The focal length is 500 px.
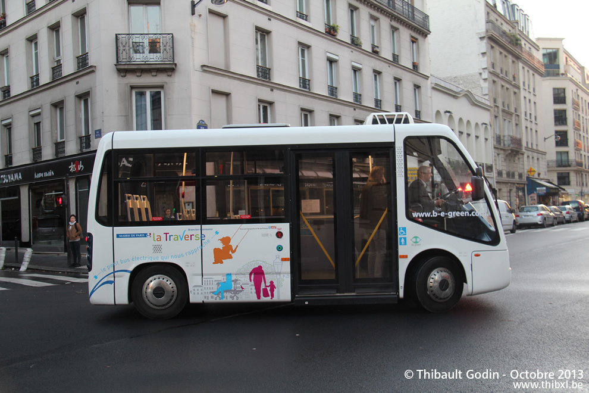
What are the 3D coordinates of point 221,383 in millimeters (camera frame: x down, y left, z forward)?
(1599, 628, 4250)

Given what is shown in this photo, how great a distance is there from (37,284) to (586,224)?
1397 inches

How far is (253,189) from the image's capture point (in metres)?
6.74

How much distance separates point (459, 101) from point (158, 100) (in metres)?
27.3

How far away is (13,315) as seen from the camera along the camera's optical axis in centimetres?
777

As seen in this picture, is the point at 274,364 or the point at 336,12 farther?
the point at 336,12

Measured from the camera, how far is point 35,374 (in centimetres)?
472

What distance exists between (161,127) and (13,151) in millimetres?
9900

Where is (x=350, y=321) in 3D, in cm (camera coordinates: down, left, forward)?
(162, -72, 643)

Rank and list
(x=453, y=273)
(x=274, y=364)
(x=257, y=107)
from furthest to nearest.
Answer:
(x=257, y=107), (x=453, y=273), (x=274, y=364)

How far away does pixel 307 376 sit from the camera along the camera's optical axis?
4.39 m

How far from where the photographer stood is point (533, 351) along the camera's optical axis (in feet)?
16.2

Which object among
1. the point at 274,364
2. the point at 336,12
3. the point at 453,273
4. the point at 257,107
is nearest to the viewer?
the point at 274,364

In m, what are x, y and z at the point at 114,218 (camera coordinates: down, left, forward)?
(0.30, 2.46, 6.79)

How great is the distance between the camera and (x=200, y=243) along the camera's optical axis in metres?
6.71

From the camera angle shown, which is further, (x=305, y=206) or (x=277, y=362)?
(x=305, y=206)

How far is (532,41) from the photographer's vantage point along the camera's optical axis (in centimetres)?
6128

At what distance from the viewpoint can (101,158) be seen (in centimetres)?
684

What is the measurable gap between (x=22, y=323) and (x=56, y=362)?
2.49 meters

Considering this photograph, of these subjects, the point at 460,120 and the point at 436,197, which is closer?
the point at 436,197

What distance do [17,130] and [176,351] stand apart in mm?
22734

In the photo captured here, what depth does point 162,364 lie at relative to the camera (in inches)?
192

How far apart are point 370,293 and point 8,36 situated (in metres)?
24.7
